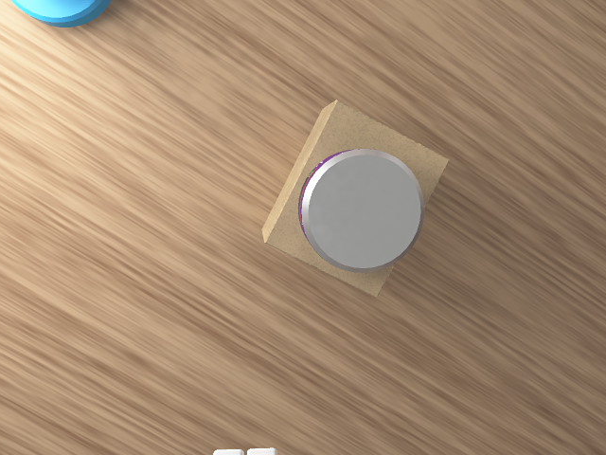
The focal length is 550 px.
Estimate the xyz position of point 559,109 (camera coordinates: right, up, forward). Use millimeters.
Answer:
(226, 104, 497)

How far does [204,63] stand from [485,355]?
36.3 cm

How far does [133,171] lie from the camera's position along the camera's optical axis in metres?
0.467

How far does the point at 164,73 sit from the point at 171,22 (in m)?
0.042

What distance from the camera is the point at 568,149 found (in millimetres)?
503

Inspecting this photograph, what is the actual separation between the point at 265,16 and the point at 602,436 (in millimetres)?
500

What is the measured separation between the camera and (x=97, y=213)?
468 mm

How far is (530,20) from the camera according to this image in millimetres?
485

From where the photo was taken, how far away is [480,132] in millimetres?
493

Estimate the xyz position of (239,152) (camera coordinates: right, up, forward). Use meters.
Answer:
(-0.055, 0.064, 0.474)

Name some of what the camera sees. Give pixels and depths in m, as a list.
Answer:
- can (361, 209): 0.375 m

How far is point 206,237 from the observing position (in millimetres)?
480

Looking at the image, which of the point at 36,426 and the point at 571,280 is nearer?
the point at 36,426

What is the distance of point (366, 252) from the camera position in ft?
1.245

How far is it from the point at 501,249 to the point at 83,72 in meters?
0.394

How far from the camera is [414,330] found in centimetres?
51.0
